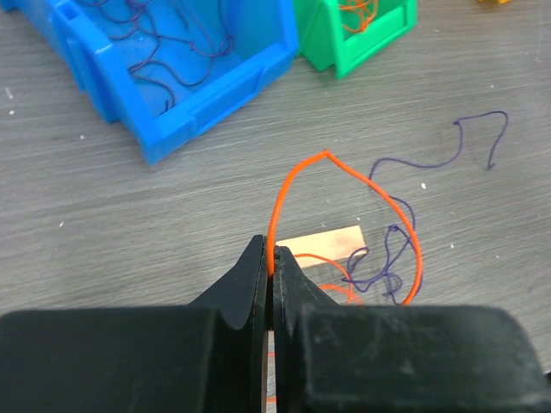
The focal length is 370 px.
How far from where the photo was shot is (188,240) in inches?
11.46

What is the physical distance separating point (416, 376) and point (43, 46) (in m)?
0.39

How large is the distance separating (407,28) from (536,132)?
19.4 centimetres

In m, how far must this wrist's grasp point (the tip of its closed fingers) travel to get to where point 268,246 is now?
0.02

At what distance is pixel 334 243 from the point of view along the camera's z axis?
30.2 cm

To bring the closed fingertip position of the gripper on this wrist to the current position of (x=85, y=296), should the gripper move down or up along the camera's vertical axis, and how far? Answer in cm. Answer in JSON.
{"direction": "down", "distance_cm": 4.5}

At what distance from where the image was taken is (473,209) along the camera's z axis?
363mm

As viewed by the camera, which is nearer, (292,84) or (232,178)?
(232,178)

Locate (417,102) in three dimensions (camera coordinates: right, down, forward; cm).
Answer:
(15.1, -11.0, 39.0)

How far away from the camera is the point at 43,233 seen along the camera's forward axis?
269 millimetres

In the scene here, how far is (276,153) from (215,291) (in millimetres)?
249

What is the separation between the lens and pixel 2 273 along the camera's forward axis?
0.839 feet

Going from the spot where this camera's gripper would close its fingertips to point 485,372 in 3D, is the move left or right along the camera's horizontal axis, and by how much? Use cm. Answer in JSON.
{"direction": "right", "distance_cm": 1.9}

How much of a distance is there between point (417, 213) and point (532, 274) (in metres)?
0.13

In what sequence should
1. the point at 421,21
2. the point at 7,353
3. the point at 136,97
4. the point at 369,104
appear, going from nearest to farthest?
the point at 7,353
the point at 136,97
the point at 369,104
the point at 421,21

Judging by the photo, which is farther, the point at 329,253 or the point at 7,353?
the point at 329,253

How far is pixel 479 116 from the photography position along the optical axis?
1.325 feet

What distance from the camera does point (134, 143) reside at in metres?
0.31

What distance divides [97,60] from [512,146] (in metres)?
0.41

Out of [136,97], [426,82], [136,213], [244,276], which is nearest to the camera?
[244,276]

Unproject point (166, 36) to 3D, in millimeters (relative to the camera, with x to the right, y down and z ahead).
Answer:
(-98, -153, 334)

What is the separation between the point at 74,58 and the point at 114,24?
0.13 m

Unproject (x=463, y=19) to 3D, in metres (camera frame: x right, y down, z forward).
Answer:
(0.231, -0.230, 0.450)

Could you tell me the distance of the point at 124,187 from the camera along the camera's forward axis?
0.962ft

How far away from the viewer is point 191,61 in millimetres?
338

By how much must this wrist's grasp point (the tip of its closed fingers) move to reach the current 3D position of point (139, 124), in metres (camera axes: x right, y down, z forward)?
(-0.086, -0.072, 0.091)

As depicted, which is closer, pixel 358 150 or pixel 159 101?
pixel 159 101
